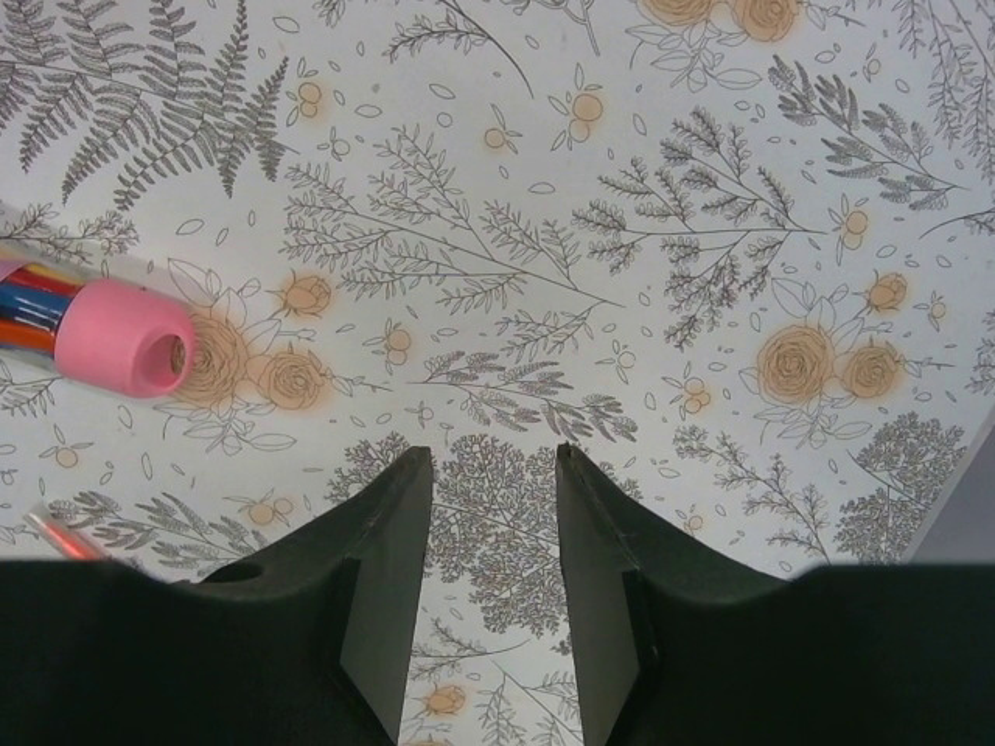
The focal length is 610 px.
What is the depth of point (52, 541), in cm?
27.9
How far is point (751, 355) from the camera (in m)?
0.29
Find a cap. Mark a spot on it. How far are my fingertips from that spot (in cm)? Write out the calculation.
Where the fingertips would meet: pixel (492, 458), depth ~ 14.9 cm
Cap: pixel (126, 342), depth ~ 22.8 cm
Ahead = object depth - fingertip depth = 22.8 - 14.9 = 7.9 cm
Right of the fingertips ~ -13.8 cm
Down from the fingertips ~ -3.3 cm
Total distance = sqrt(ahead**2 + right**2 + down**2) = sqrt(7.9**2 + (-13.8)**2 + (-3.3)**2) = 16.2 cm
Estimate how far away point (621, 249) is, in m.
0.28
